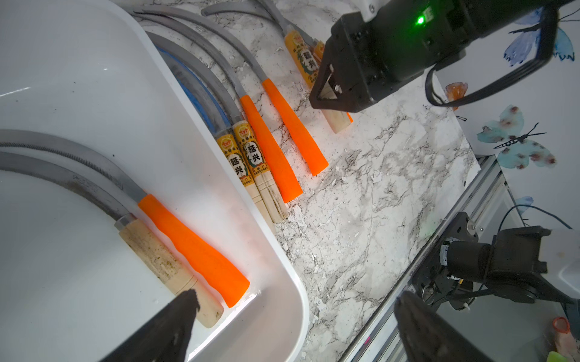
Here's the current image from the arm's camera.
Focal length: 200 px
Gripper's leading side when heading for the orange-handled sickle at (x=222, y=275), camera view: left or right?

left

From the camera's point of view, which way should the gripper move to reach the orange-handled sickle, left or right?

left

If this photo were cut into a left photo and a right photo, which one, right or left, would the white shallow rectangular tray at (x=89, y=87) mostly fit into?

left

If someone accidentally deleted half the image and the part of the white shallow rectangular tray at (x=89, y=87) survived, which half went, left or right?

right

